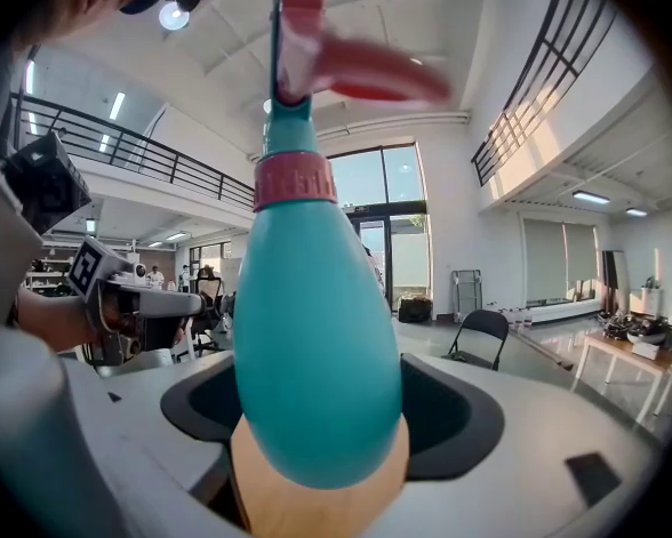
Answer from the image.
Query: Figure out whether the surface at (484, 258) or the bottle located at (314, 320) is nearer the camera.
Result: the bottle located at (314, 320)
